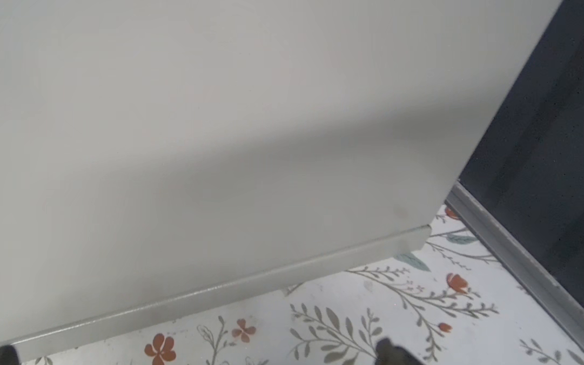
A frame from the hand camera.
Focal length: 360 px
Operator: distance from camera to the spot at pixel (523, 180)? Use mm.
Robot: roughly 316 millimeters
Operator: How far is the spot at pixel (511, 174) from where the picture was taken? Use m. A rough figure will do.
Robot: roughly 0.32 meters
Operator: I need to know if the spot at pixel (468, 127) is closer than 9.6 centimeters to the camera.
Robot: no
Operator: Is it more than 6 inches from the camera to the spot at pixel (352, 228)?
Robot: yes
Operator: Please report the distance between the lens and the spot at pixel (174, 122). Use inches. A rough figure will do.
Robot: roughly 5 inches
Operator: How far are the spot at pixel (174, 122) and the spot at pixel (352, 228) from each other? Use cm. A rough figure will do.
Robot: roughly 13 centimeters
